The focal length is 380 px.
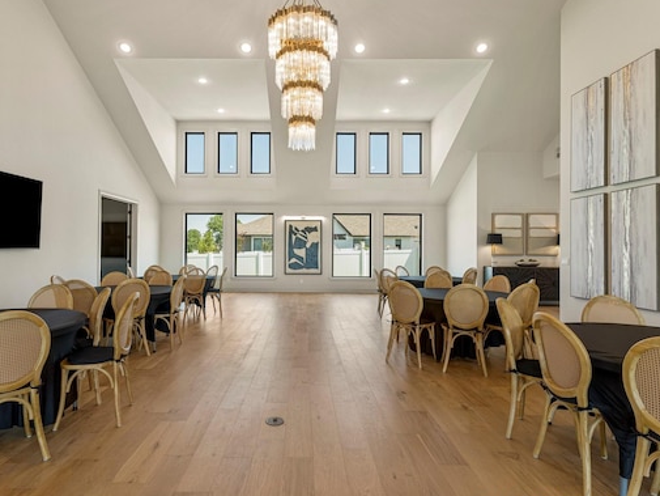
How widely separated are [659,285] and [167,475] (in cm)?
438

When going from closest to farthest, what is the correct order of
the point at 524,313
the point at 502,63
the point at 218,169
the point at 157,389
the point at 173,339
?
the point at 157,389 → the point at 524,313 → the point at 173,339 → the point at 502,63 → the point at 218,169

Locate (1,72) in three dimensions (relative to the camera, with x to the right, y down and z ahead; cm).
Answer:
(-409, -218, 443)

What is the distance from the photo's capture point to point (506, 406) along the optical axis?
3421 millimetres

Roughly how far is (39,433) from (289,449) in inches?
62.7

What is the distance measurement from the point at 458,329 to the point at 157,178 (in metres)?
8.05

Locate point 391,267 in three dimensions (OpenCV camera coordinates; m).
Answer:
(1.76, 0.56, 11.27)

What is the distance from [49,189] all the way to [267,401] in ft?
15.4

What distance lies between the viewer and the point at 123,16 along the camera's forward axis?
5.47m

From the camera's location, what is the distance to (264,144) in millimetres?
10332

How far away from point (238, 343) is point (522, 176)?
764 centimetres

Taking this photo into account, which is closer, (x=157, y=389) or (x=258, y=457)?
(x=258, y=457)

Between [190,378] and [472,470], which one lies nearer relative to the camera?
[472,470]

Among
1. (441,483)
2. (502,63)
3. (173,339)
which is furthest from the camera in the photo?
(502,63)

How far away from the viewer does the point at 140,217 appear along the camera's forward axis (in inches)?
352

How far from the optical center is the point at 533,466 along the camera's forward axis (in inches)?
99.0

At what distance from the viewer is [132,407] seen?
3.12 meters

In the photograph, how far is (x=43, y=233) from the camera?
5.26m

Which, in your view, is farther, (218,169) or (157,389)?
(218,169)

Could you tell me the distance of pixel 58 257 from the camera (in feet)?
18.3

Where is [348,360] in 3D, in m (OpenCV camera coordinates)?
(0.21, 1.33, 4.58)

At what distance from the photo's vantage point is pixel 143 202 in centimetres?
912

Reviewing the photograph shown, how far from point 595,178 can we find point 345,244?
7084 mm
